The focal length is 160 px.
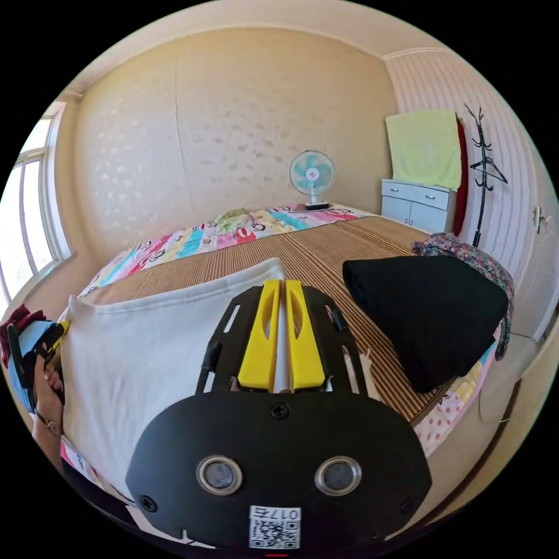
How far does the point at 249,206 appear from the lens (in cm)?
142.9

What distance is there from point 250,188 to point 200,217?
21.17 inches

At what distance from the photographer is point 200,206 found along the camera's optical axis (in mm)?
1298

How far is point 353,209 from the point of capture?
1132mm

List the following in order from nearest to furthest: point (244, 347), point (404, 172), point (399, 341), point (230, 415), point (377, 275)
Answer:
point (230, 415)
point (244, 347)
point (399, 341)
point (377, 275)
point (404, 172)

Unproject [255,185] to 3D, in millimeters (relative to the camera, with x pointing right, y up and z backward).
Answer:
(-216, 916, -1343)

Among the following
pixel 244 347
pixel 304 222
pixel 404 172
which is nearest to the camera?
pixel 244 347

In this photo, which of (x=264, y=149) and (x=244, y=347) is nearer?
(x=244, y=347)

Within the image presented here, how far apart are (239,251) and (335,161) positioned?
1542 millimetres

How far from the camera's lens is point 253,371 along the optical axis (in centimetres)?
6.2

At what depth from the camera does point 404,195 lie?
1.365 m

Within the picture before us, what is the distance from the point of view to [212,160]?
1118mm

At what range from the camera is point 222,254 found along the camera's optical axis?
2.310 feet

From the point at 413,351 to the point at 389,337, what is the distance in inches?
2.85

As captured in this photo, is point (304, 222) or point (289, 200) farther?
point (289, 200)

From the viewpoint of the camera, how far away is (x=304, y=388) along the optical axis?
2.28 inches

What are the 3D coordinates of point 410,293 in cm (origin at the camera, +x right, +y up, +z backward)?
(25.4, -1.6, -25.3)

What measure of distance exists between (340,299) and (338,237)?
0.430 metres

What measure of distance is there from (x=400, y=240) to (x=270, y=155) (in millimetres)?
1327

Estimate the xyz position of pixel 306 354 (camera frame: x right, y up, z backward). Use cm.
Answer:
(1.3, -3.1, -6.9)

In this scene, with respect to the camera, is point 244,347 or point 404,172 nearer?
point 244,347

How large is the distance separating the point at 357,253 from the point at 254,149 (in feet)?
4.442

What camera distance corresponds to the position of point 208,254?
73.6 centimetres
